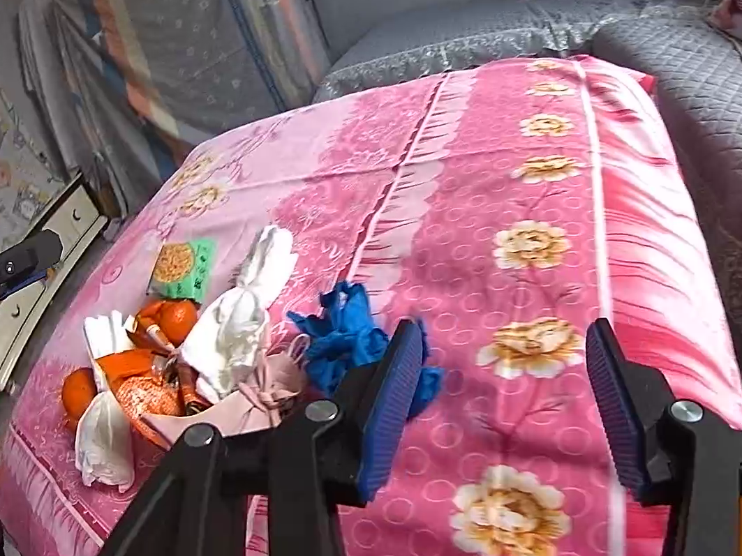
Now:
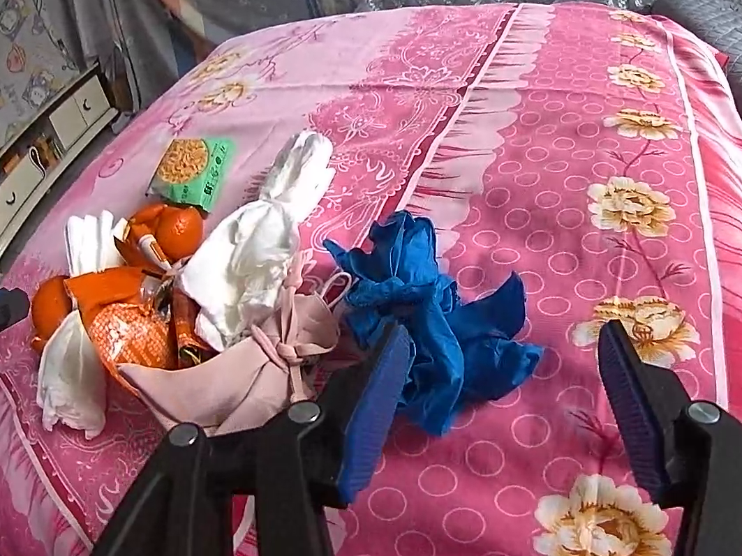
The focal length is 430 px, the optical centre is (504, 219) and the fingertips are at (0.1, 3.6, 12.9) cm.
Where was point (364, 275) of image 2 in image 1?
[317, 334]
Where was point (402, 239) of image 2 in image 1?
[343, 302]
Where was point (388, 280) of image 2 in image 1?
[330, 334]
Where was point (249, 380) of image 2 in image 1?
[240, 422]
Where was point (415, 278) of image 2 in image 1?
[351, 330]
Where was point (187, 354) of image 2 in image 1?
[192, 409]
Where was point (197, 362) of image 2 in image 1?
[200, 411]
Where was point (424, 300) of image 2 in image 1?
[354, 346]
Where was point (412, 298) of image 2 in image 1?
[347, 345]
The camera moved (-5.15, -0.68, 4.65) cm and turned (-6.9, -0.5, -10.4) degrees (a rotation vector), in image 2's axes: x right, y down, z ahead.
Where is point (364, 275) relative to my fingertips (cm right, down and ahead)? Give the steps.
Same point in image 1: (317, 334)
Lens distortion: too large to triangulate
Estimated depth ≈ 19.1 cm
Right of the camera ≈ -6.5 cm
Down from the camera ≈ 2.6 cm
From the fingertips = (right, down, depth) − fingertips = (-6.5, 2.6, 19.1) − (0.1, 3.6, 12.9) = (-6.6, -1.0, 6.2) cm
Would closing now pinch that exact spot? no
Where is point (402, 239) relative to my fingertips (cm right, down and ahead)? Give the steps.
Same point in image 1: (343, 302)
Lens distortion: too large to triangulate
Estimated depth ≈ 19.2 cm
Right of the camera = (x − centre x) × depth ÷ focal length = (402 − 504) × 19.2 ÷ 430 = -4.6 cm
Down from the camera = (y − centre y) × depth ÷ focal length = (239 − 219) × 19.2 ÷ 430 = 0.9 cm
From the fingertips = (right, down, depth) − fingertips = (-4.6, 0.9, 19.2) − (0.1, 3.6, 12.9) = (-4.7, -2.7, 6.3) cm
Would closing now pinch that exact spot? no
